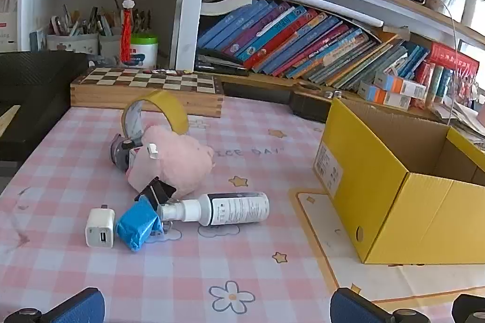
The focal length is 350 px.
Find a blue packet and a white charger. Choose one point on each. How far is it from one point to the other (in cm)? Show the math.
Blue packet: pixel (136, 225), depth ≈ 32.6 cm
White charger: pixel (100, 227), depth ≈ 31.7 cm
Offset in the image plane ≈ 3.3 cm
Depth offset = 32.6 - 31.7 = 0.9 cm
Distance = √(offset in the image plane² + depth offset²) = √(3.3² + 0.9²) = 3.4 cm
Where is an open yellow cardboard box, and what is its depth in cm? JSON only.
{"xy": [431, 201], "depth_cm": 31.3}
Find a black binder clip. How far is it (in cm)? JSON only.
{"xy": [156, 192], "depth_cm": 35.8}
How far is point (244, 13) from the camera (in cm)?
73.7
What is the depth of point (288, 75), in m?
0.830
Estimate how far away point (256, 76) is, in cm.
80.1
